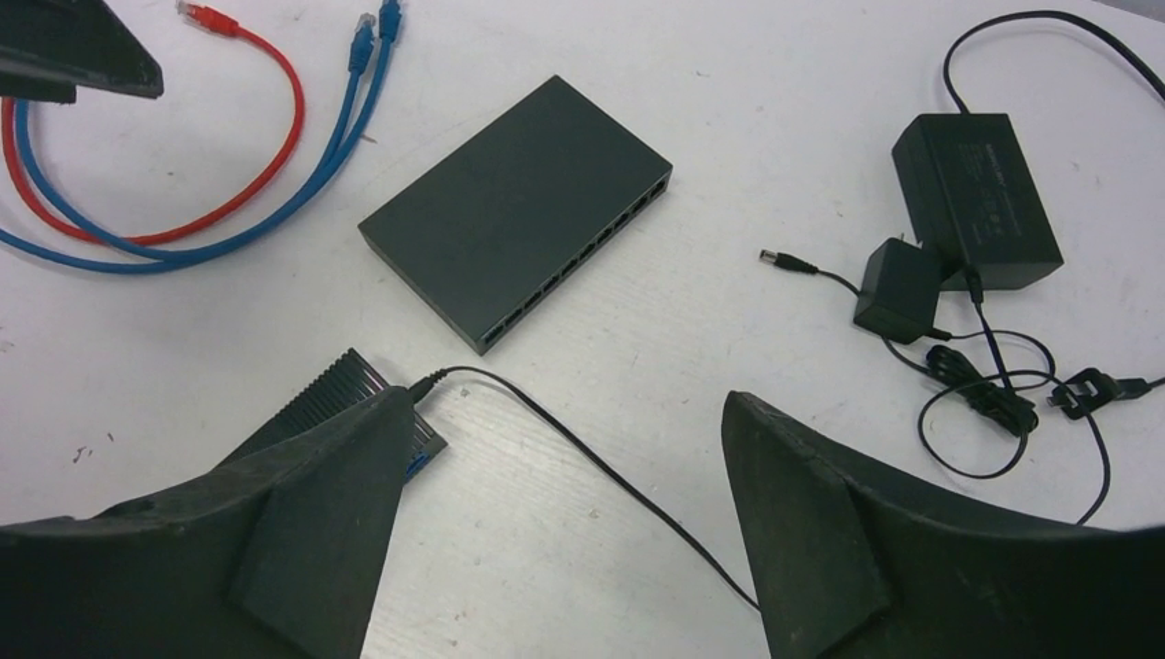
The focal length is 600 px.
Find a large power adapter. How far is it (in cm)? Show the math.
Location: (969, 186)
Endpoints: (938, 114), (1005, 289)
Size in pixels = sqrt((1005 - 938)^2 + (289 - 114)^2) = 187 px
True size ≈ 11.3 cm
Depth = focal length * true size / size in pixels = 600 * 11.3 / 187 = 36.3 cm
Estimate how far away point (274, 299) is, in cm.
34.2
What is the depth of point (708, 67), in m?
0.418
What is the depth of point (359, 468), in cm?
11.2
